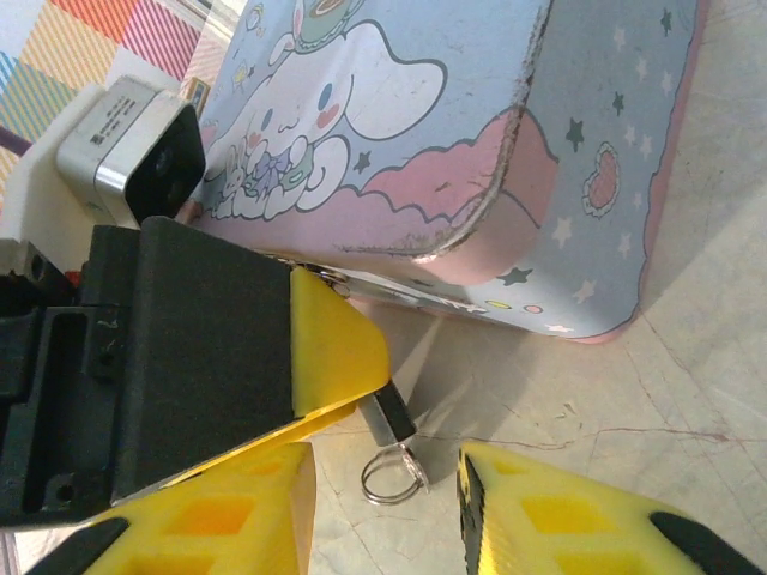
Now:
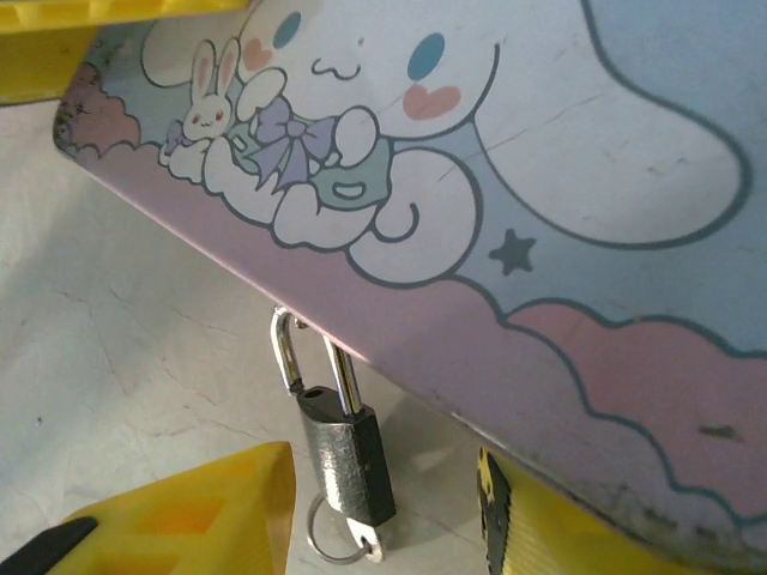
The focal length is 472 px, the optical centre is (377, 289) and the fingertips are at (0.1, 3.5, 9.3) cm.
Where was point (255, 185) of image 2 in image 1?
[255, 200]
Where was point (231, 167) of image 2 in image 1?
[245, 198]
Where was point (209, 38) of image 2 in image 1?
[233, 144]
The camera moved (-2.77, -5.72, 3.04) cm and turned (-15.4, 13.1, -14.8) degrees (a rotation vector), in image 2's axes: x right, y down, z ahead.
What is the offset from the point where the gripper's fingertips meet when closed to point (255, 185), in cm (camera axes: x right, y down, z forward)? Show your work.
Same point in image 1: (255, 200)
Lens distortion: small
Without the rotation = (255, 200) rotated by (15.4, -13.1, 14.8) degrees = (162, -8)
Shift in y = -8 - 185 = -193 px
Pixels from centre = -8 - 289 = -297 px
Depth = (focal length · move down - pixels from centre · move ahead) / shift = (472 · (-5.72) - (-297) · 3.04) / (-193) = (-2699.84 - (-902.88)) / (-193) = -1796.96 / (-193) = 9.3 cm
Right of the camera = (x - centre x) · depth / focal length = (255 - 377) · 9.3 / 472 = -2.4 cm
Down from the camera = (y - centre y) · depth / focal length = (185 - 289) · 9.3 / 472 = -2.0 cm
From the fingertips = (right, down, depth) - fingertips = (-2.4, -2.0, 9.3) - (0.1, 3.5, 9.3) = (-2.5, -5.5, 0.0) cm
Between the fingers? no
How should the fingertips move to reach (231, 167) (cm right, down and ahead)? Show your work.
Same point in image 1: (245, 198)
Lens distortion: small
Without the rotation = (245, 198) rotated by (15.4, -13.1, 14.8) degrees = (150, -15)
Shift in y = -15 - 167 = -182 px
Pixels from centre = -15 - 289 = -304 px
Depth = (focal length · move down - pixels from centre · move ahead) / shift = (472 · (-5.72) - (-304) · 3.04) / (-182) = (-2699.84 - (-924.16)) / (-182) = -1775.68 / (-182) = 9.8 cm
Right of the camera = (x - centre x) · depth / focal length = (231 - 377) · 9.8 / 472 = -3.0 cm
Down from the camera = (y - centre y) · depth / focal length = (167 - 289) · 9.8 / 472 = -2.5 cm
From the fingertips = (right, down, depth) - fingertips = (-3.0, -2.5, 9.8) - (0.1, 3.5, 9.3) = (-3.1, -6.0, 0.5) cm
Between the fingers? no
